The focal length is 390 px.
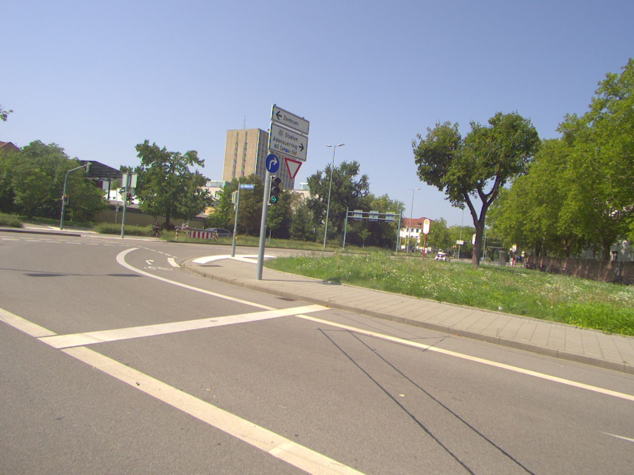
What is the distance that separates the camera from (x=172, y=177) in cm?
5205

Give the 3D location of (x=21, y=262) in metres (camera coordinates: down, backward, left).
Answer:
(0.67, -10.93, 7.98)

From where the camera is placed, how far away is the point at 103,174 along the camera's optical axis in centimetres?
7973

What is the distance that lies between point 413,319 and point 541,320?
3715mm

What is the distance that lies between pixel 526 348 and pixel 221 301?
627 cm

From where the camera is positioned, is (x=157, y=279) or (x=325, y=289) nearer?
(x=157, y=279)

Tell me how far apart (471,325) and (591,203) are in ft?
101

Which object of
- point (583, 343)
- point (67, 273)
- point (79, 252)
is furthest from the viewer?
point (79, 252)

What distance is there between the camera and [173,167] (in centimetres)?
5638

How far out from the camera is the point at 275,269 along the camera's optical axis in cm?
1509

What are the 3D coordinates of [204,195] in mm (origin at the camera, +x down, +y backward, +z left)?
(-6040, -59788, 16897)

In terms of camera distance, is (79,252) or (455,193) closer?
(79,252)

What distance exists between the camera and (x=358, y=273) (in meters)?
14.0

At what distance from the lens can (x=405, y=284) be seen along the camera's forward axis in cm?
1198

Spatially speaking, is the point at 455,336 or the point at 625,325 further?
the point at 625,325

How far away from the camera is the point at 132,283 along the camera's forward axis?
31.8 ft

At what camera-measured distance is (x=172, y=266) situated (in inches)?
576

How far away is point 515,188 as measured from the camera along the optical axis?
2062 inches

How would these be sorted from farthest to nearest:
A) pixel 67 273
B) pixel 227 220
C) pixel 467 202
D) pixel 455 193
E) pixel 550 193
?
1. pixel 227 220
2. pixel 550 193
3. pixel 467 202
4. pixel 455 193
5. pixel 67 273

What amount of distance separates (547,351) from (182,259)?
45.9 feet

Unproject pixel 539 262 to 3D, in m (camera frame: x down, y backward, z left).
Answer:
(3.84, -60.36, -35.23)

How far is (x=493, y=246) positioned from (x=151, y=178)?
43892mm

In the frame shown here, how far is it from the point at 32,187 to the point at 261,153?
36373 millimetres
